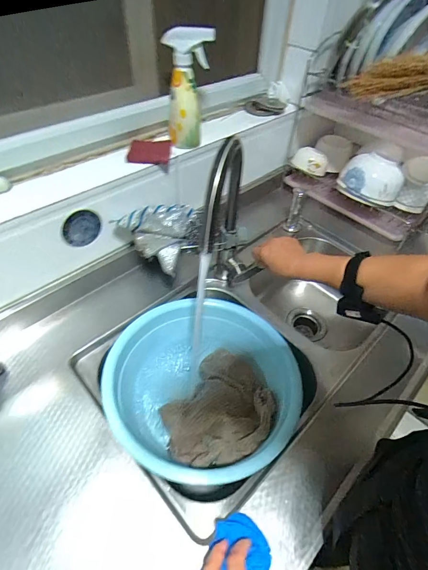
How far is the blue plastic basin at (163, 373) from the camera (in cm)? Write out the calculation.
Edges: (100, 392), (302, 392)
True size ≈ 39.2 cm
Size in the image = 302 − 100 = 202 px
Focal length ≈ 320 px
Distance from the camera = focal length × true size / size in the image = 320 × 39.2 / 202 = 62.1 cm
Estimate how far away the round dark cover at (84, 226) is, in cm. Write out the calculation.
Edges: (61, 229), (101, 229)
True size ≈ 7.5 cm
Size in the image = 101 − 61 = 40 px
Distance from the camera = focal length × true size / size in the image = 320 × 7.5 / 40 = 60.0 cm
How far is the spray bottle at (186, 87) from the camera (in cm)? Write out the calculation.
Edges: (187, 26), (187, 149)
True size ≈ 24.9 cm
Size in the image = 149 − 26 = 123 px
Distance from the camera = focal length × true size / size in the image = 320 × 24.9 / 123 = 64.8 cm
